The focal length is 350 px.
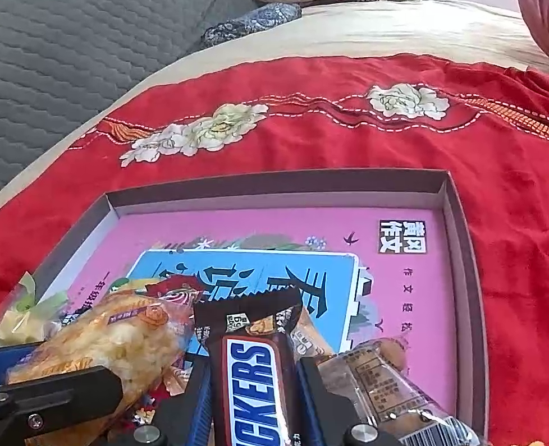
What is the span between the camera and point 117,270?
252 mm

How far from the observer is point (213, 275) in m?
0.221

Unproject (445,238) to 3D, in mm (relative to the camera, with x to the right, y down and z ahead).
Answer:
(108, 7, 199)

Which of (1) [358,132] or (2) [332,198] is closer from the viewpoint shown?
(2) [332,198]

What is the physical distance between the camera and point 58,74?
0.679m

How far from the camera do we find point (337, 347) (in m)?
0.161

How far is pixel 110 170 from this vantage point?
0.415m

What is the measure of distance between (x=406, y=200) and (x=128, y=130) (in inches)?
17.76

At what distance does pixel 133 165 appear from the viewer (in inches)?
15.54

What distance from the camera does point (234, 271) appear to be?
0.719 feet

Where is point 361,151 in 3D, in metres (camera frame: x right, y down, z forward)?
(0.076, -0.063, 0.290)

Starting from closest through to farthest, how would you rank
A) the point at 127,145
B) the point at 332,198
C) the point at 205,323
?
the point at 205,323 < the point at 332,198 < the point at 127,145

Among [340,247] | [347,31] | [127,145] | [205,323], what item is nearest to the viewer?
[205,323]

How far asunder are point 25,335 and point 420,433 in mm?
203

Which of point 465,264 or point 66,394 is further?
point 465,264

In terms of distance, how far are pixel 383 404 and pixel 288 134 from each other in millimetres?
288

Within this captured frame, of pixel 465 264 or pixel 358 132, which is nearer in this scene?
pixel 465 264

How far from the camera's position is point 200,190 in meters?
0.277

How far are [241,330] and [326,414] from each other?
1.79 inches

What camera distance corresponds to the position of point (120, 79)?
0.855m

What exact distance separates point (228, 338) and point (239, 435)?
3.5cm

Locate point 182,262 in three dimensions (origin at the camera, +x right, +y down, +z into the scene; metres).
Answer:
(-0.066, 0.027, 0.239)

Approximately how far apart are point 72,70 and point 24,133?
0.725ft
